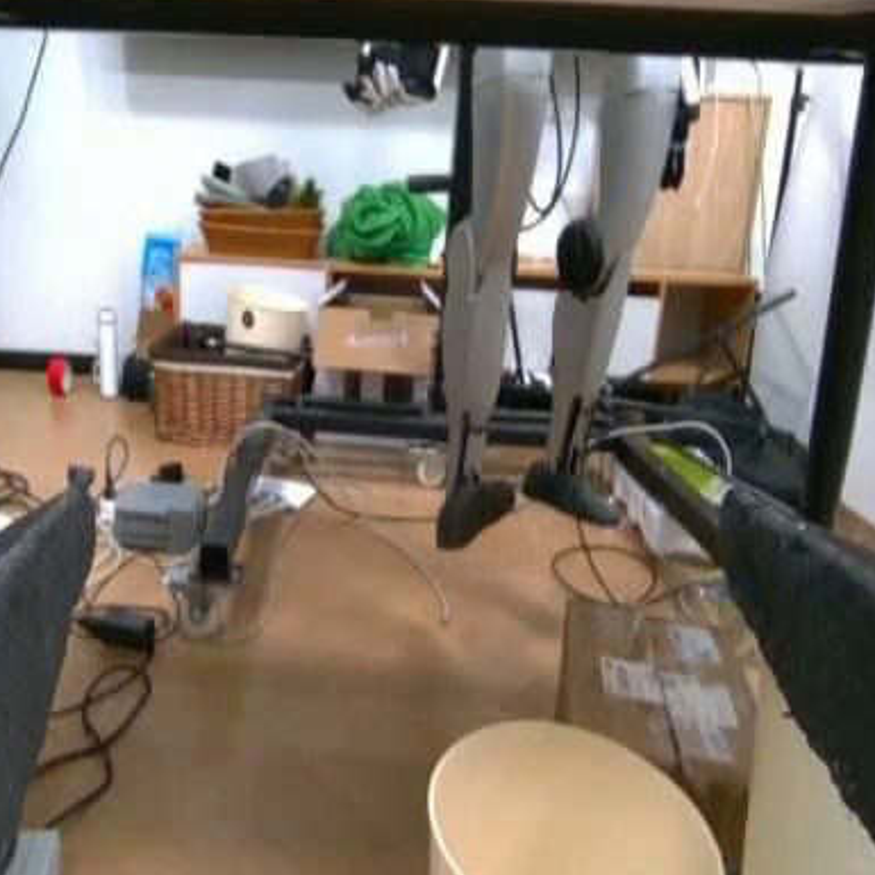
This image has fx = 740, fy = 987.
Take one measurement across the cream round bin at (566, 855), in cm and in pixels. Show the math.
Physical span: about 22.7 cm
Edges: (430, 855), (721, 855)
Span in the image = 721 - 430 = 291 px
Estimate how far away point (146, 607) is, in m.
1.40
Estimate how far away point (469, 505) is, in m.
1.20
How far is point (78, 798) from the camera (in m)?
0.99
